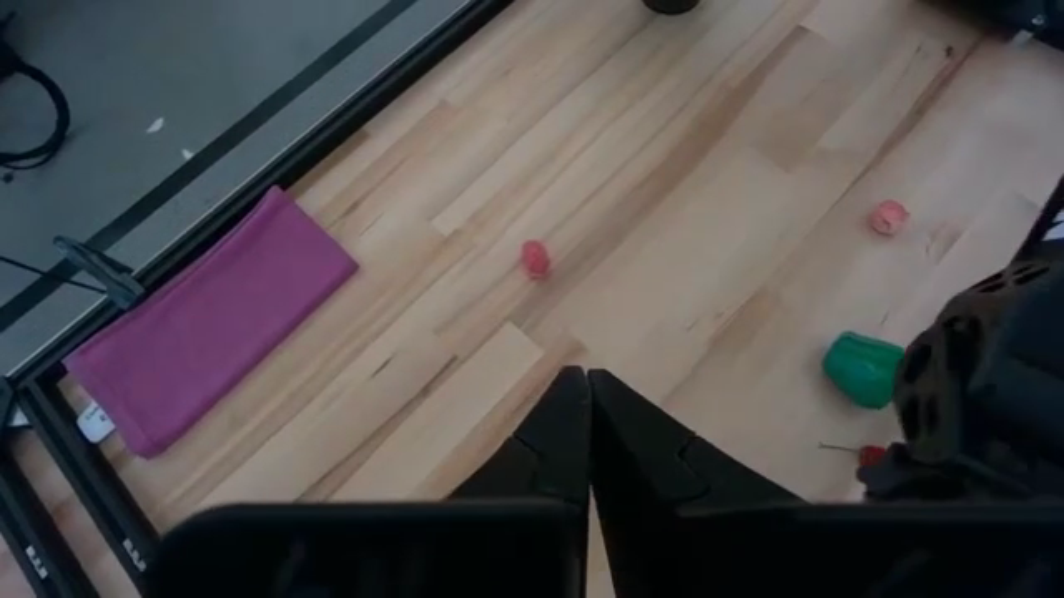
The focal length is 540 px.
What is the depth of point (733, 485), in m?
0.061
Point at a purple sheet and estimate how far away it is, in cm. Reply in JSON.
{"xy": [163, 362], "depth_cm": 44.1}
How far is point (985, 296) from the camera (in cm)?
20.2
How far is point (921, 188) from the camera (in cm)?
46.6
